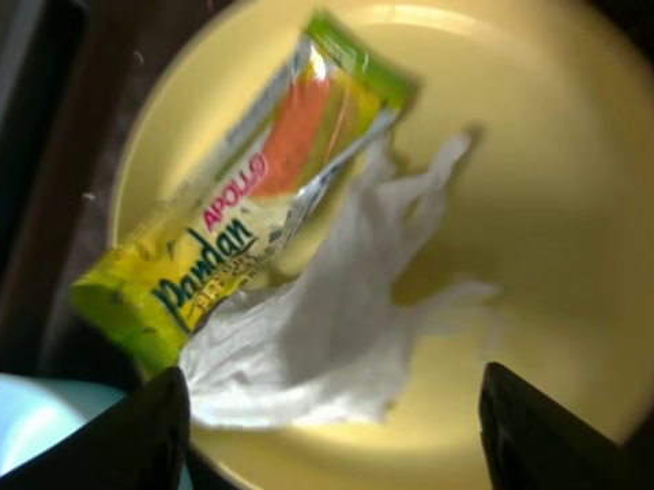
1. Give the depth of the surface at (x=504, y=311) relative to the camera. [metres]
0.147
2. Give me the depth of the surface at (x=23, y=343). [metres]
0.188
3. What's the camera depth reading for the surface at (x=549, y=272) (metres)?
0.144
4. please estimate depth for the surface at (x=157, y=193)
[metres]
0.176
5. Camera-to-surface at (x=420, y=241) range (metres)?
0.151
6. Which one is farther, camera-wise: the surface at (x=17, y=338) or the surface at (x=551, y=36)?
surface at (x=17, y=338)
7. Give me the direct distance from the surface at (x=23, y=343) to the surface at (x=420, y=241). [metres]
0.172
